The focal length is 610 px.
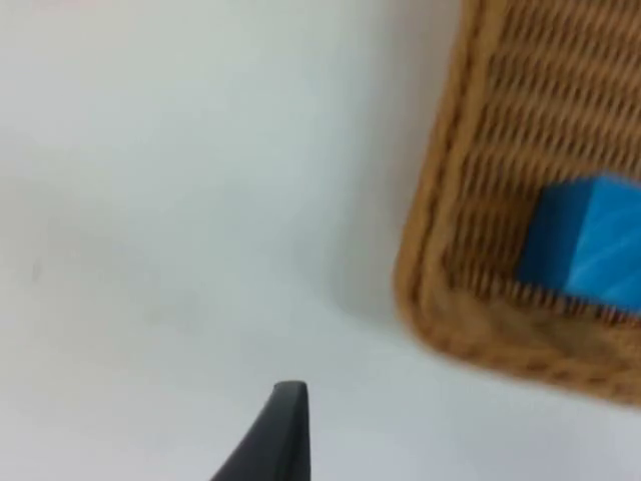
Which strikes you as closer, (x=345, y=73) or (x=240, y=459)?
(x=240, y=459)

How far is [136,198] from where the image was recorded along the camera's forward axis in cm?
29.5

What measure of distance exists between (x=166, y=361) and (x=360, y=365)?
9.3cm

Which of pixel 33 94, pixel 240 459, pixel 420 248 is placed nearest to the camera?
pixel 240 459

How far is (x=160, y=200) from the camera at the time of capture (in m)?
0.296

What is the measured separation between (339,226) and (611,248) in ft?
0.395

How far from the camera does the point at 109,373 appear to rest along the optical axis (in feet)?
0.967

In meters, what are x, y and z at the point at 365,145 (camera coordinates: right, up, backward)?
(0.020, 0.052, -0.301)

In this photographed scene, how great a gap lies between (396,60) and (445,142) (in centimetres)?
8.2

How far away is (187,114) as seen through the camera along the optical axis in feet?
0.972

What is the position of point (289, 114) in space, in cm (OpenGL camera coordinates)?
(-1.7, 6.7, -29.9)

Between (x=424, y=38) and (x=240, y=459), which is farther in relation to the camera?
(x=424, y=38)

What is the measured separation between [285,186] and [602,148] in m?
0.152

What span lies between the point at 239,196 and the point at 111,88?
7.9cm

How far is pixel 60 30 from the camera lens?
293 millimetres

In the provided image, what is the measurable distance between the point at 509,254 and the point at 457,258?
0.026 meters

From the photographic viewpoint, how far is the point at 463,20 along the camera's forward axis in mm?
255

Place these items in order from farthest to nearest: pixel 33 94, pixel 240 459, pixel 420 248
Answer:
pixel 33 94 → pixel 420 248 → pixel 240 459

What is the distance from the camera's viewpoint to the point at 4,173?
11.48 inches

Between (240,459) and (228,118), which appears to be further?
(228,118)

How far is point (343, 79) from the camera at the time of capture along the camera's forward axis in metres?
0.300

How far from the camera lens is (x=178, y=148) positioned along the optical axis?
0.296 m

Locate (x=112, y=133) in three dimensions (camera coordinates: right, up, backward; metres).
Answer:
(-0.101, 0.056, -0.294)
